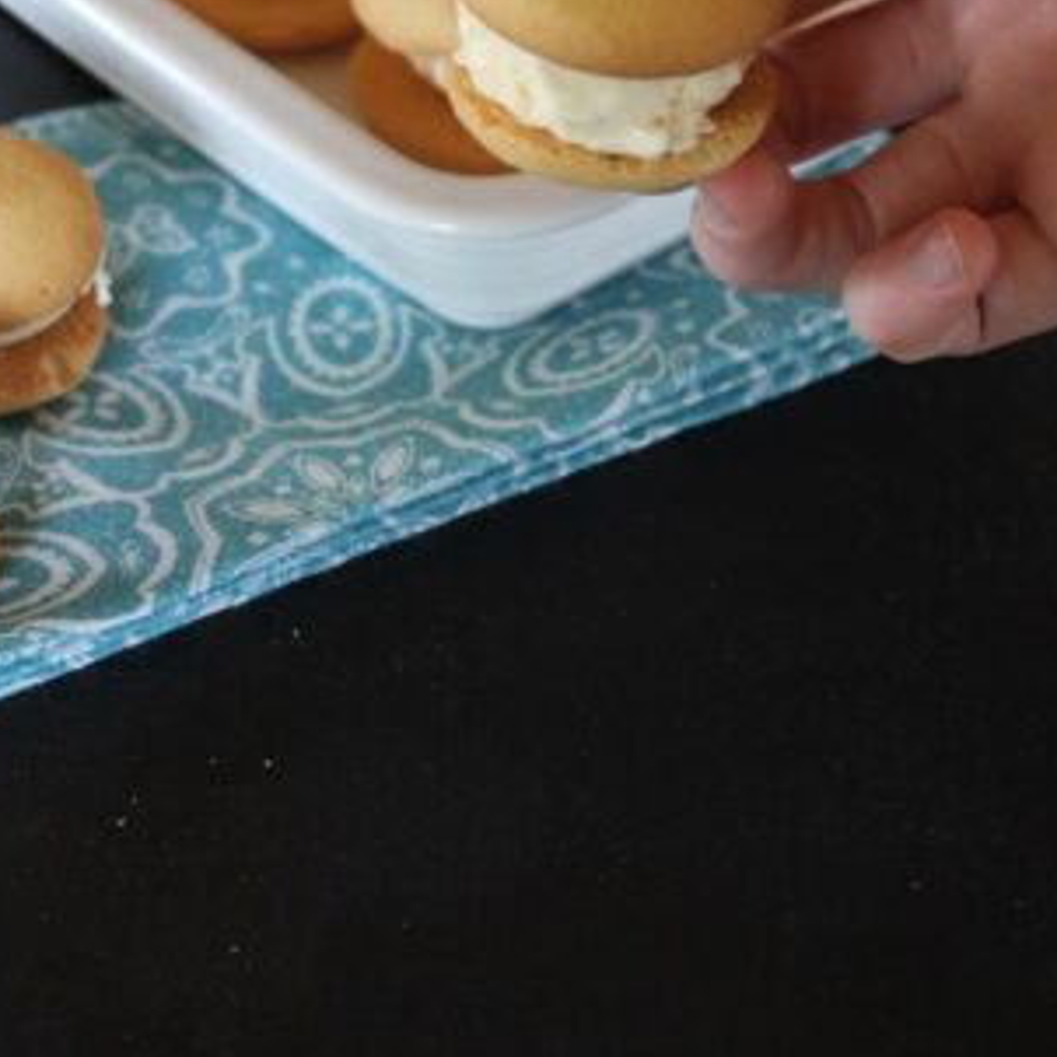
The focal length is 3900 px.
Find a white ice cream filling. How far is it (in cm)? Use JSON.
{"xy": [593, 96], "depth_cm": 61.8}
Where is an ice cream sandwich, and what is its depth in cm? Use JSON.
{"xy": [610, 15], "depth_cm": 59.2}
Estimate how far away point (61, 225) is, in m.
0.704
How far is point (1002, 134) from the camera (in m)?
0.677
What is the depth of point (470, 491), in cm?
69.0
